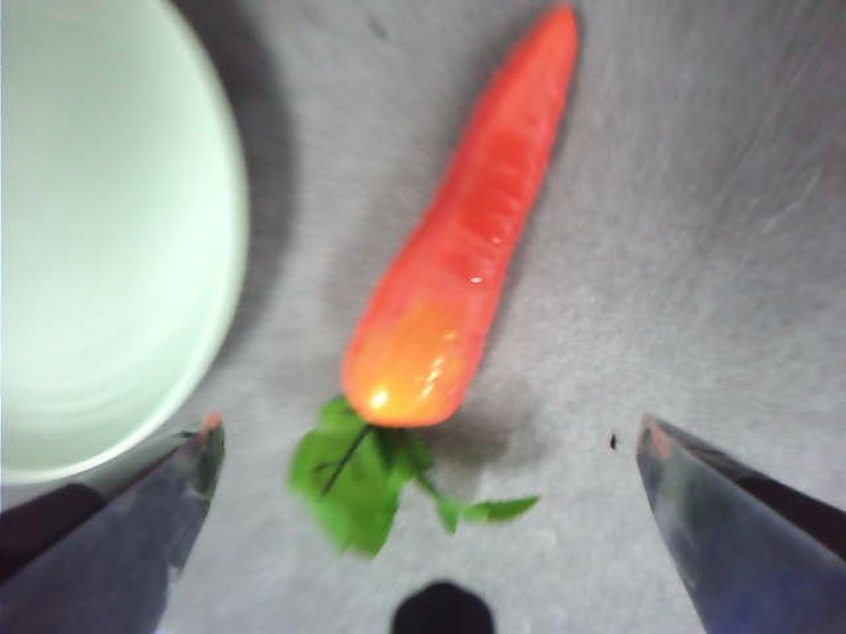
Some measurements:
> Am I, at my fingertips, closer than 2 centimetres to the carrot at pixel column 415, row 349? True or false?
False
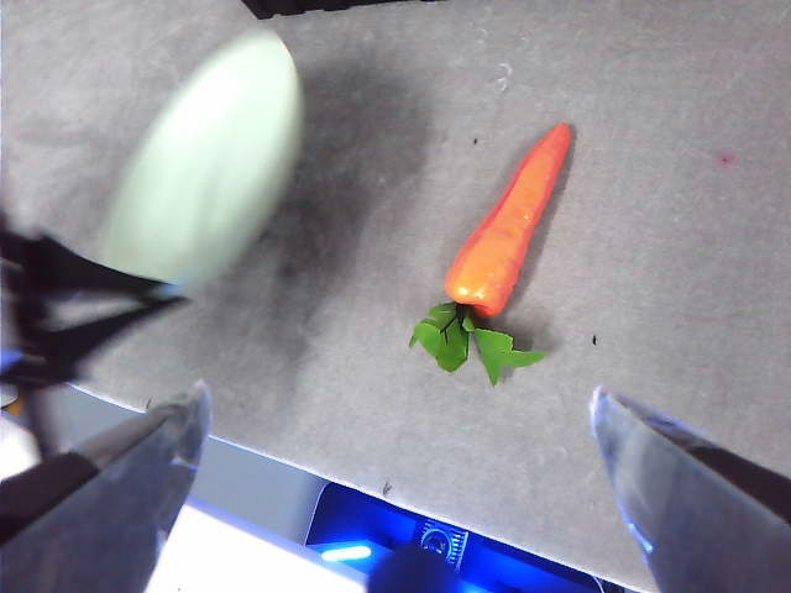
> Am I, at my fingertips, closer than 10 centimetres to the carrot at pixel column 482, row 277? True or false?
False
